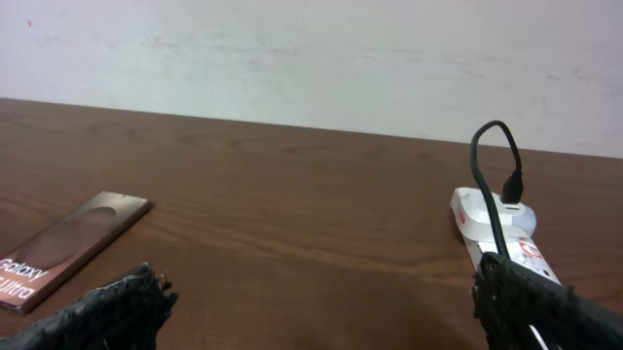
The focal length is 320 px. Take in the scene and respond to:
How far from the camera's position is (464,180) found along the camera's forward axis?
0.46 metres

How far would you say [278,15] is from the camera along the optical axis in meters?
0.51

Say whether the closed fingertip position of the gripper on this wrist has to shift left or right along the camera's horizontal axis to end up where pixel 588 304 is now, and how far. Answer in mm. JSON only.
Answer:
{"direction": "right", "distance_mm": 55}

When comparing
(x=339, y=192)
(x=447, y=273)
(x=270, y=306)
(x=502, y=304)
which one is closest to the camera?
(x=502, y=304)

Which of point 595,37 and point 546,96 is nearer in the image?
point 595,37

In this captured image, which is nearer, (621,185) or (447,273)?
(447,273)

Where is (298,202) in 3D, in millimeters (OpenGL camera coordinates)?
(-13, -38, -405)

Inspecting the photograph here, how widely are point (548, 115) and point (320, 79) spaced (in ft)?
1.25

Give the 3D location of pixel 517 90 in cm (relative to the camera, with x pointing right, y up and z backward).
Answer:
(33.4, 13.2, -50.1)

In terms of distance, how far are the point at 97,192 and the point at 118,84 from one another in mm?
321

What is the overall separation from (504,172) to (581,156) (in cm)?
17.6

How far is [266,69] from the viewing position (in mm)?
561

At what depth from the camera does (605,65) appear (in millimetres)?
462

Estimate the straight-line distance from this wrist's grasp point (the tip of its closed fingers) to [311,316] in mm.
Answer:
193

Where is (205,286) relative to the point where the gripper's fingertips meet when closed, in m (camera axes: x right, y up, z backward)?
(-0.095, -0.070, -0.197)

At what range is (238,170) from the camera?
46.9 cm

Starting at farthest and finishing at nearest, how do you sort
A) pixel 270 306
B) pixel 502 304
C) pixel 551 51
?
pixel 551 51
pixel 270 306
pixel 502 304

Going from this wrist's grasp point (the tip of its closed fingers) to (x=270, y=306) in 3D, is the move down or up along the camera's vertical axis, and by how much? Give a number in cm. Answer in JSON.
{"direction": "down", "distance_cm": 8.2}

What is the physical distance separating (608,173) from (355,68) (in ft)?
1.40

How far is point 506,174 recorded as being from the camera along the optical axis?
1.553 ft

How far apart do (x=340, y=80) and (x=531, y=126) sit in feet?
1.08

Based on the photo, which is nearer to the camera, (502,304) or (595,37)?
(502,304)

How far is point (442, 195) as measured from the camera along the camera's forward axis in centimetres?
42.2

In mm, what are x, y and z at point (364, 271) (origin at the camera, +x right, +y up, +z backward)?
(55, -97, -310)

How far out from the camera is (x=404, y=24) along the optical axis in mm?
483

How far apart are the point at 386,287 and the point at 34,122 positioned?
712mm

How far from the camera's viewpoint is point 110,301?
0.07 m
